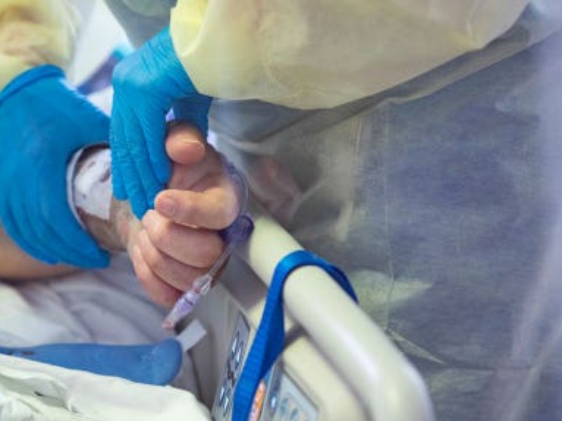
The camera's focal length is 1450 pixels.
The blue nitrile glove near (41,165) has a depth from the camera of 972 millimeters.
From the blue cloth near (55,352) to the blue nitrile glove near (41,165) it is 139 millimeters.
